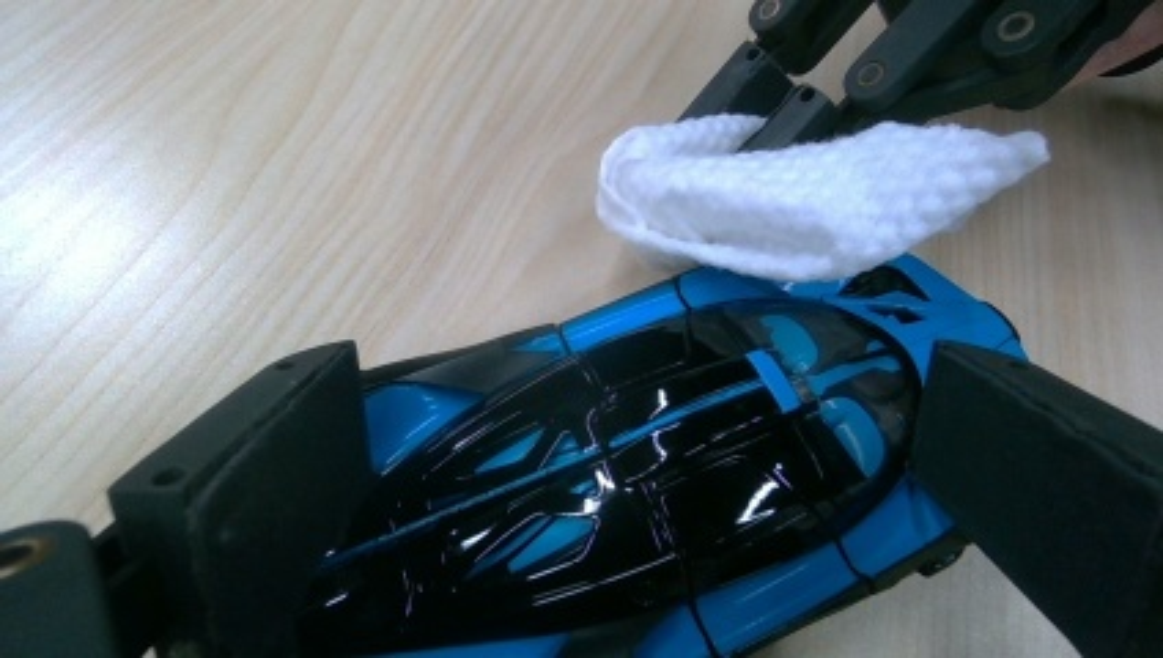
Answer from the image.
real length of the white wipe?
About 6.6cm
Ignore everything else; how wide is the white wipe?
About 2.4cm
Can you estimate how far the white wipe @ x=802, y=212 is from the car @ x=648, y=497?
About 5.4cm
